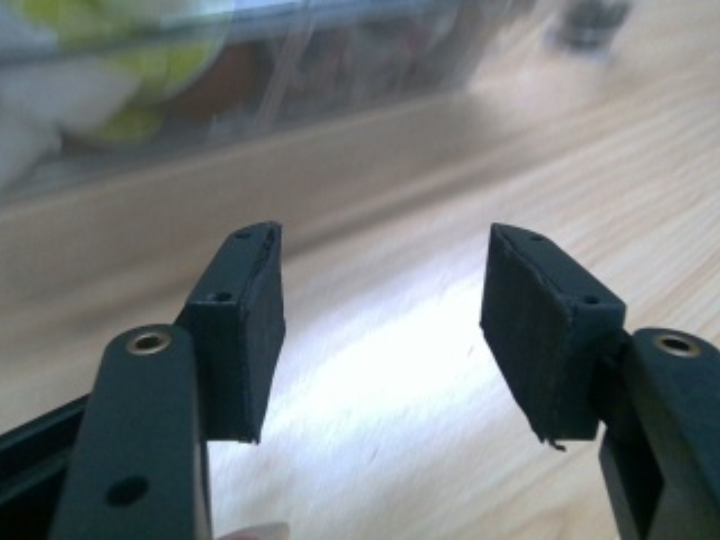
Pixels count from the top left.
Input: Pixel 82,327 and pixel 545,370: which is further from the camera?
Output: pixel 82,327
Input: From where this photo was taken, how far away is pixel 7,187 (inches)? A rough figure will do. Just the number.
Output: 7
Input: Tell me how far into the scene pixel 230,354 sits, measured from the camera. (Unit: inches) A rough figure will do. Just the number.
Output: 3
